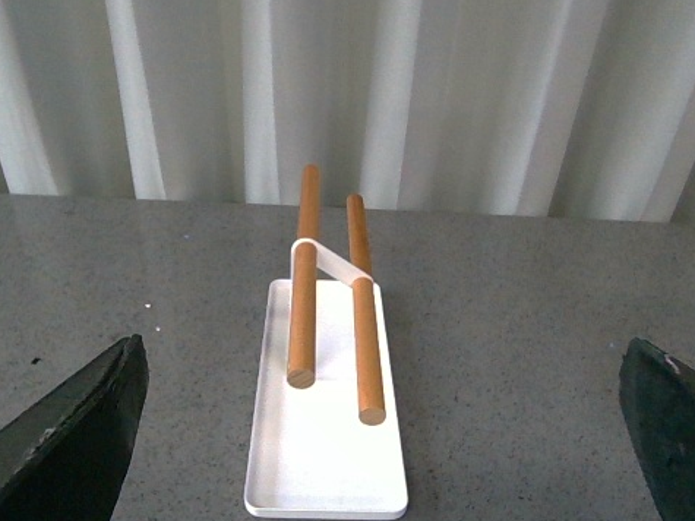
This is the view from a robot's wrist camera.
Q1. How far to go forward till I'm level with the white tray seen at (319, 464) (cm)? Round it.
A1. 19 cm

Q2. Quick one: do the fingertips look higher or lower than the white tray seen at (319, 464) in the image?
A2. Higher

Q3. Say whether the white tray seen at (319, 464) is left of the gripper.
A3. Yes

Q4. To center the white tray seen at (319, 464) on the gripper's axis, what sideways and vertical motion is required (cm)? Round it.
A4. Left: 1 cm, then down: 27 cm

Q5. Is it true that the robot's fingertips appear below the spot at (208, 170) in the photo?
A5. Yes

